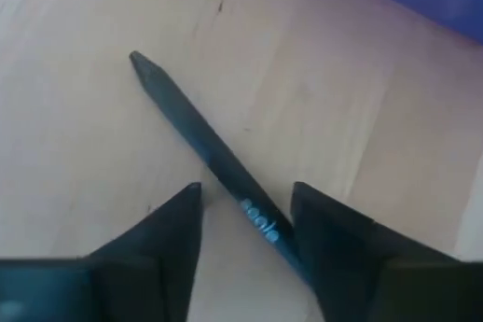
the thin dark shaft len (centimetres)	8
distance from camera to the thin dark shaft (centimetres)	9
